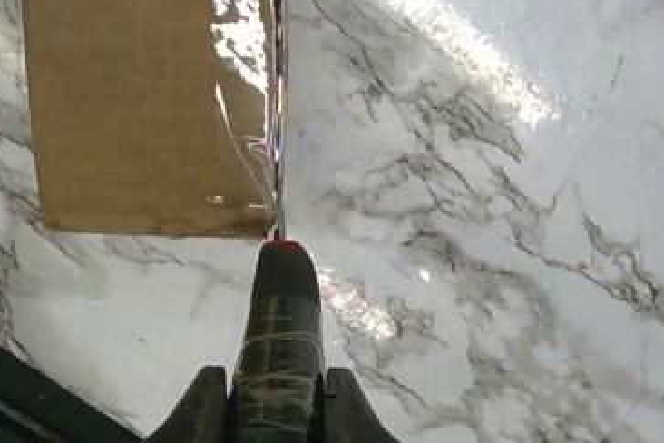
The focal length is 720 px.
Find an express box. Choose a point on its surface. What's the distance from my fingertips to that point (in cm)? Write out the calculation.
Where the fingertips would meet: at (282, 381), depth ≈ 14.9 cm
Express box: at (135, 84), depth ≈ 20.1 cm
Ahead = object depth − fingertip depth = 20.1 − 14.9 = 5.2 cm
Right of the fingertips ≈ -4.4 cm
Down from the fingertips ≈ -7.7 cm
Straight-line distance = √(ahead² + right² + down²) = √(5.2² + (-4.4)² + (-7.7)²) = 10.3 cm
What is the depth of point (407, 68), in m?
0.278
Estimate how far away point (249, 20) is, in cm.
19.7
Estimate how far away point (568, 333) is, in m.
0.327
